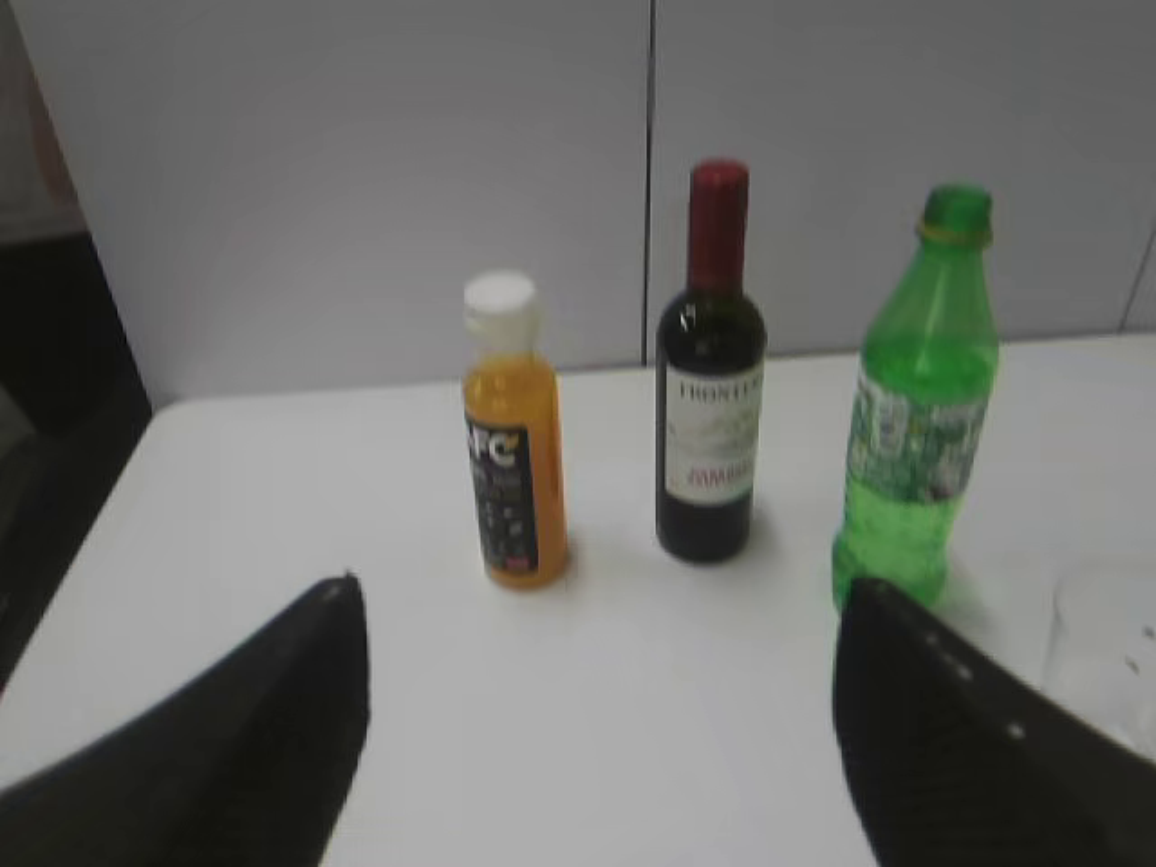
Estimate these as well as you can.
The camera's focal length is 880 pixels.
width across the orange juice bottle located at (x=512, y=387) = 52 millimeters
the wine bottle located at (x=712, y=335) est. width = 57 millimeters
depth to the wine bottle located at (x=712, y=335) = 468 millimeters
